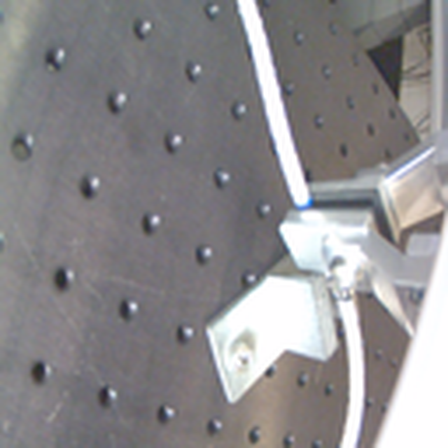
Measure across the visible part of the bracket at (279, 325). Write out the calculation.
Physical size ≈ 4.7 cm
Edge pixels: (215, 355), (326, 304)
Size in the image = √((326 − 215)² + (355 − 304)²) = 122 px
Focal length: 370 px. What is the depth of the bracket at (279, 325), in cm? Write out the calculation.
Distance from the camera = focal length × physical size ÷ size in the image = 370 × 4.7 ÷ 122 = 14.3 cm
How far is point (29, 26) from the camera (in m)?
0.10
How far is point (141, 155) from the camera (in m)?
0.13
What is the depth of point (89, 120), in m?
0.12
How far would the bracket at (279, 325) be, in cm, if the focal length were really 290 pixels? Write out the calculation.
Distance from the camera = focal length × physical size ÷ size in the image = 290 × 4.7 ÷ 122 = 11.2 cm
